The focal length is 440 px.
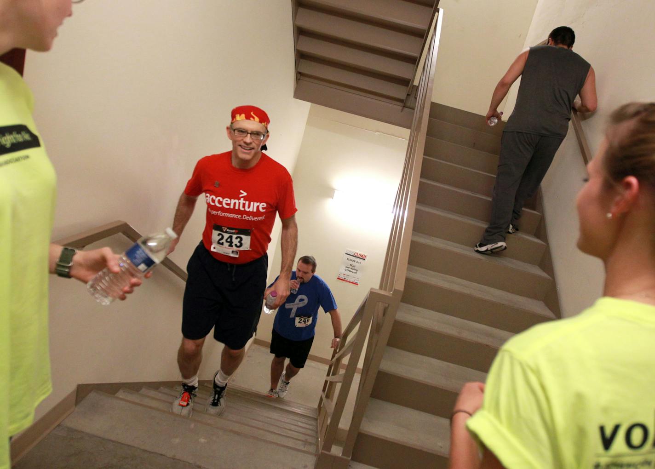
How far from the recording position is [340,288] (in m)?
6.23

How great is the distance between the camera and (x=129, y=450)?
1.91 m

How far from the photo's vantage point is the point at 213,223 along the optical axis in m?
2.33

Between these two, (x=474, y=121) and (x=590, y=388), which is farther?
(x=474, y=121)

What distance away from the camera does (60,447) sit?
5.97 ft

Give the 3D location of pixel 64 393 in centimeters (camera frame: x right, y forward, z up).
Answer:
(-122, 203, -74)

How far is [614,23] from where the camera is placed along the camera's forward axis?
10.4ft

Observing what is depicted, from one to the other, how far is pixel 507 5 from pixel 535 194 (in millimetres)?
3198

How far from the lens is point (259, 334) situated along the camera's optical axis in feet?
21.0

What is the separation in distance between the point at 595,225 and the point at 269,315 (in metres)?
5.98

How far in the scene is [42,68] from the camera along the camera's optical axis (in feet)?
4.77

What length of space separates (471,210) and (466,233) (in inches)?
11.0

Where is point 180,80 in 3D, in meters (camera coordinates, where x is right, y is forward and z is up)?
(-0.80, 2.39, 0.84)

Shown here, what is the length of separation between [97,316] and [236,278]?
2.31 feet

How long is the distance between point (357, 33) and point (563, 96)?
194 centimetres

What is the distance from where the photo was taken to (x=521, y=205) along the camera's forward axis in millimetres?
3309

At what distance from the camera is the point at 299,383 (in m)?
5.81

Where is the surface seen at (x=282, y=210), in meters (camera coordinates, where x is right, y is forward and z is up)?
(-0.25, 2.38, 0.13)

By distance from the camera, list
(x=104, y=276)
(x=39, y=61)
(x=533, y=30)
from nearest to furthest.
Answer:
1. (x=104, y=276)
2. (x=39, y=61)
3. (x=533, y=30)

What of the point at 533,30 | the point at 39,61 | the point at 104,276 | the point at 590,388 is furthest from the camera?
the point at 533,30

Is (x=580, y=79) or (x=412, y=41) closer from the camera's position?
(x=580, y=79)

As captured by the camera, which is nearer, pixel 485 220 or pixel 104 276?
pixel 104 276

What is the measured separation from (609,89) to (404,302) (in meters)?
2.04
